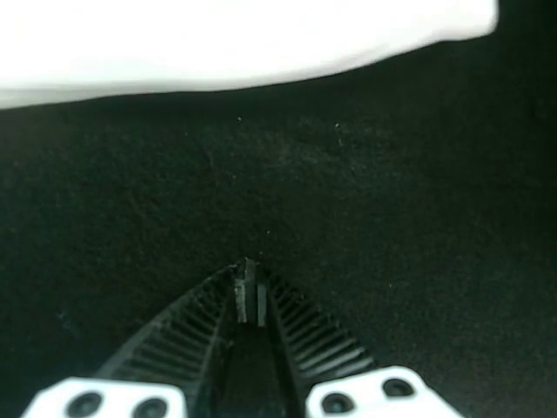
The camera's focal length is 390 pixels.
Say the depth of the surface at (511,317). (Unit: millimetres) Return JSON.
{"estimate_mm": 155}
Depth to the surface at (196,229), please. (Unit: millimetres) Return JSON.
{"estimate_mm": 140}
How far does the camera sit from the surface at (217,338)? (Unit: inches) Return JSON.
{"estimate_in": 3.7}
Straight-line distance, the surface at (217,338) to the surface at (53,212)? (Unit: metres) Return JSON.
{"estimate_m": 0.075}
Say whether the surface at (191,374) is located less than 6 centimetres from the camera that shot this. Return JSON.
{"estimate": false}
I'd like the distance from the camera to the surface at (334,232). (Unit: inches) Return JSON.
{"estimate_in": 5.8}
